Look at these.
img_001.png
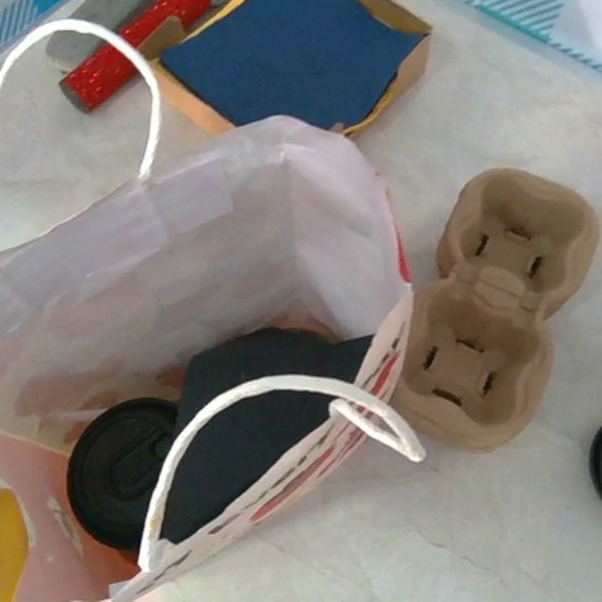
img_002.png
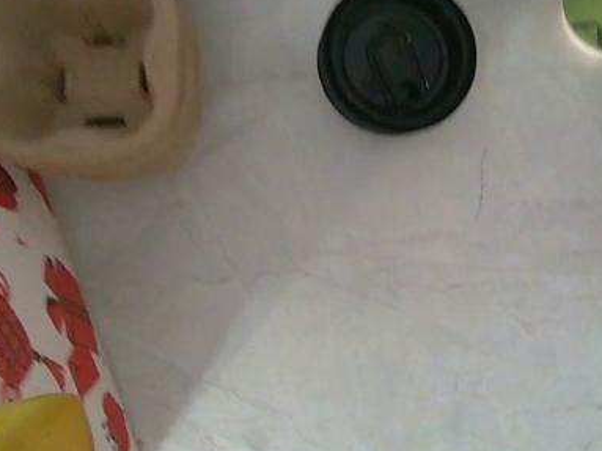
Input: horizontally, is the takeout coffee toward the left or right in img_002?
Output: right
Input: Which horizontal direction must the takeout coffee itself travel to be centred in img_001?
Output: right
